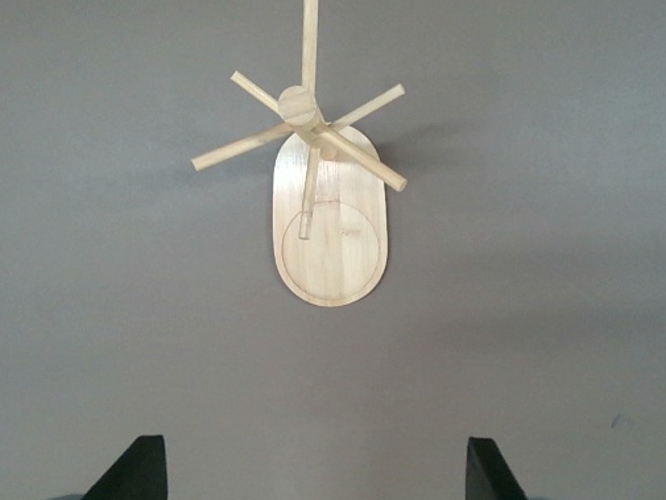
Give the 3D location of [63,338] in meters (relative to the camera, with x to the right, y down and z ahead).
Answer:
(-0.344, 0.114, 0.657)

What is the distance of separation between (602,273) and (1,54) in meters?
0.77

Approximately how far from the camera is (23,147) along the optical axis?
25.08 inches

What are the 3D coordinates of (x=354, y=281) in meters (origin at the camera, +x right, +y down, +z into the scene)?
(0.026, 0.039, 0.623)

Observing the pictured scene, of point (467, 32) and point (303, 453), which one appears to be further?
point (303, 453)

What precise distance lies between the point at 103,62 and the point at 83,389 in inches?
16.10

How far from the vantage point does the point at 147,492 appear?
0.444ft

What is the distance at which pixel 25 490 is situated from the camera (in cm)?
67.9

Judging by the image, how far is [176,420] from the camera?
66.0 cm

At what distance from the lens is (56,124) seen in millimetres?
633

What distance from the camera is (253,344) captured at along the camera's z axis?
2.117 feet

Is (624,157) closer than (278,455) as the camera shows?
Yes

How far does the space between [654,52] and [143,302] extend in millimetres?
684

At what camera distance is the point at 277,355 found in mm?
645

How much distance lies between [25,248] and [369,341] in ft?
1.47

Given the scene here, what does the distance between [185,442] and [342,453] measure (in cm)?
20.6

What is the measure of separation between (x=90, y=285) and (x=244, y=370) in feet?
0.73

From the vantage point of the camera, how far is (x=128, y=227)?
0.64 metres

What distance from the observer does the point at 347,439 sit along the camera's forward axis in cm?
65.0

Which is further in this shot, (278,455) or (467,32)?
(278,455)

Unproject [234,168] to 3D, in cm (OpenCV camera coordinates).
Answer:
(-11.9, -9.8, 62.7)
